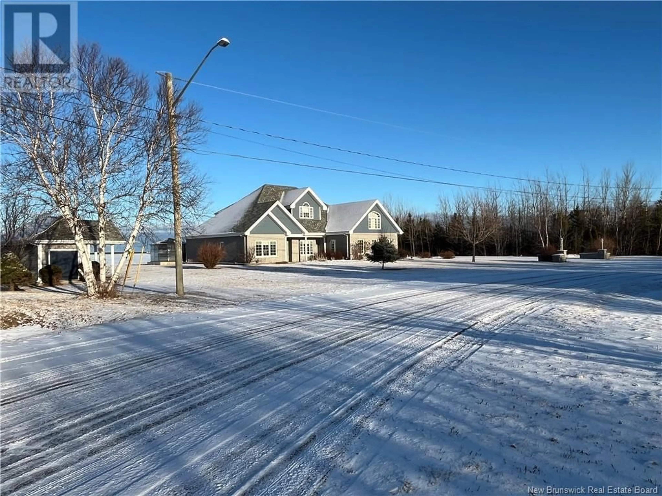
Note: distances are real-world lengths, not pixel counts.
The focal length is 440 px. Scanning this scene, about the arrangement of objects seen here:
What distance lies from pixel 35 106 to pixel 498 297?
50.6 feet

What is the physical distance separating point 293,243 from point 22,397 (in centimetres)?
3752

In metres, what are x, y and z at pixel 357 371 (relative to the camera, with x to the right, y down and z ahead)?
(0.37, 1.68, 5.99)

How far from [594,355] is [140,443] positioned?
6.32 meters

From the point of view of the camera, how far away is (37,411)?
4.78 meters

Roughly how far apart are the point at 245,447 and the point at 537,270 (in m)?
27.8

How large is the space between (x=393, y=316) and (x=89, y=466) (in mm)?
7547

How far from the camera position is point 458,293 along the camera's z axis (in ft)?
48.8

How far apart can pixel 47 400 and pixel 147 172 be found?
38.9ft

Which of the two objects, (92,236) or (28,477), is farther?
(92,236)

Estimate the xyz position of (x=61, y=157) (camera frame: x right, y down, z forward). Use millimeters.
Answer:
(-8523, -2861, 13914)

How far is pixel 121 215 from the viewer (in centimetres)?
1554

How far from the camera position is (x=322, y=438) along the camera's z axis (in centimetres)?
399

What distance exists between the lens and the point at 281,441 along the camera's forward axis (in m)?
3.95

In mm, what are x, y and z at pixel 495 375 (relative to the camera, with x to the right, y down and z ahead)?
(2154, 1665, 5758)

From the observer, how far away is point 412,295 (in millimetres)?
14477

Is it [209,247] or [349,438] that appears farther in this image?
[209,247]

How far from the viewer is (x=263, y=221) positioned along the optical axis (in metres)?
38.7

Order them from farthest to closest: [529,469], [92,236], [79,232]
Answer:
[92,236] → [79,232] → [529,469]

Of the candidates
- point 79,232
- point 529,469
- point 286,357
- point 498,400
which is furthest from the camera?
point 79,232

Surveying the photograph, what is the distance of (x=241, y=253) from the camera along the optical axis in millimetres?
38594

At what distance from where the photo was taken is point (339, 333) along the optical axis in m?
8.49

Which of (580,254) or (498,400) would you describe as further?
(580,254)
